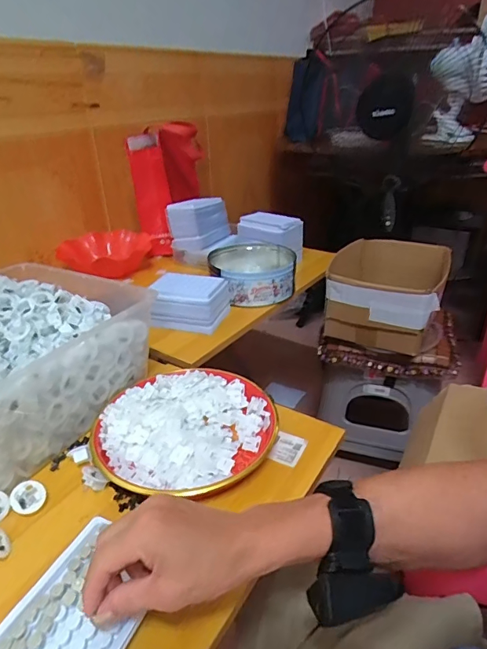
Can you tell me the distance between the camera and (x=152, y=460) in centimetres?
49.3

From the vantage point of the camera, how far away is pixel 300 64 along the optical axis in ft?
3.329

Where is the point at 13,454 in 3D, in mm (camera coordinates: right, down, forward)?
(-239, 135, 457)

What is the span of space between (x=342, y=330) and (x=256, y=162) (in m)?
0.689

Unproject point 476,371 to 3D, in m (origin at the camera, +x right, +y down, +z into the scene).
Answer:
(0.726, 0.146, 1.368)

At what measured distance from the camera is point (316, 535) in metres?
0.341

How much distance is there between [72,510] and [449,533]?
36.1 centimetres

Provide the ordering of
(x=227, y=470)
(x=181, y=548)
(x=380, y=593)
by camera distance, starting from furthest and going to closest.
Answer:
(x=227, y=470) → (x=380, y=593) → (x=181, y=548)

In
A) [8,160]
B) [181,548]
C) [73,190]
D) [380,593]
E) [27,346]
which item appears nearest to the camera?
[181,548]

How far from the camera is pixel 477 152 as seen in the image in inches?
44.42

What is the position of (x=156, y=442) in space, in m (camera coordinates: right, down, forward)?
(-0.101, 0.138, 0.510)

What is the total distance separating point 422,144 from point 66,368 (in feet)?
3.146

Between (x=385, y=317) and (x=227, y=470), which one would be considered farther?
(x=385, y=317)

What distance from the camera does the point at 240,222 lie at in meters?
0.985

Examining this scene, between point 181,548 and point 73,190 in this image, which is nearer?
point 181,548

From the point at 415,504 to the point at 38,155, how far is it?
2.837ft

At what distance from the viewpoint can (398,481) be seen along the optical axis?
37.1 cm

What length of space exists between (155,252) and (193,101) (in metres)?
0.350

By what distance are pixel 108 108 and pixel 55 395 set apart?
0.806 m

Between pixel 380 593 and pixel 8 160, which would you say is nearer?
pixel 380 593

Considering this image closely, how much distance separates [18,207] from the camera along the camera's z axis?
875mm

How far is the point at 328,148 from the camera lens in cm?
111.2

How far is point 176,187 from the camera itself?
3.378ft
